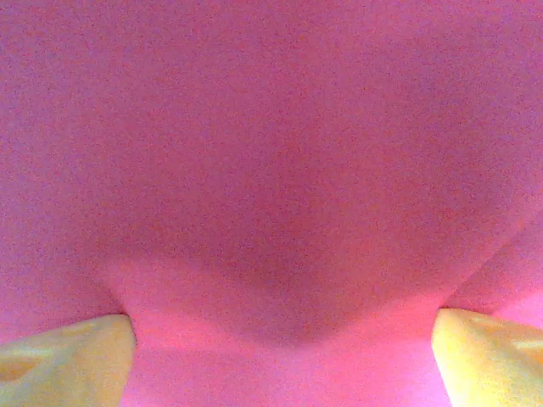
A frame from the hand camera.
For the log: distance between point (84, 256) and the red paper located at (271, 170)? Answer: 5.1 cm
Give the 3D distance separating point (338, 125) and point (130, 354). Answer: 8.2 cm
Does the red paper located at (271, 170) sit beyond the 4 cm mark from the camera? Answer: yes
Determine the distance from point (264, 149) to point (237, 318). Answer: 4.8 cm
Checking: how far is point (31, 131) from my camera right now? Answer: 6.7 cm
